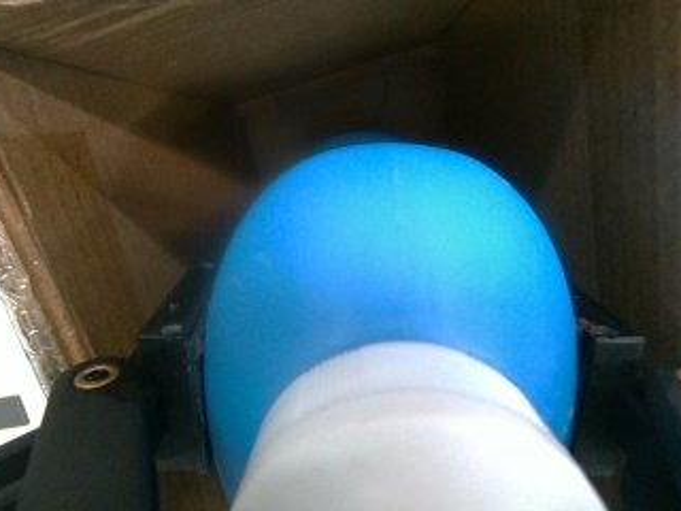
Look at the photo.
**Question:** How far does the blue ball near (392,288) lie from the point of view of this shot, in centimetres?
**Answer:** 6.7

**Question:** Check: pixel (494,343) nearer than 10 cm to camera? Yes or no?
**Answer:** yes

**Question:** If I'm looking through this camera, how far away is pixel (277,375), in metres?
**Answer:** 0.068

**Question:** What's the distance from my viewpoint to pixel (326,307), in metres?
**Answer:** 0.067

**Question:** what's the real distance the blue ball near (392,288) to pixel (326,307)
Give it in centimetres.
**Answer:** 1.0

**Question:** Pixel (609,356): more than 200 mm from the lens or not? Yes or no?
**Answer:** no

